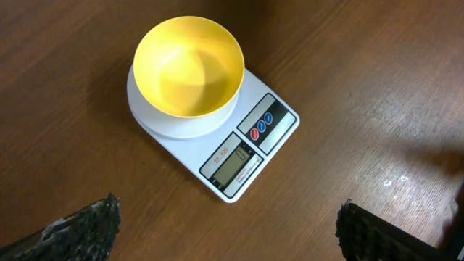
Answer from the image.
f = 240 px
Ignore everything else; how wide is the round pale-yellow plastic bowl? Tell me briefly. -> Just about 0.120 metres.
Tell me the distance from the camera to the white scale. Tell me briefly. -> Maybe 0.304 metres.
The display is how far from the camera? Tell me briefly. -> Close to 0.306 metres.
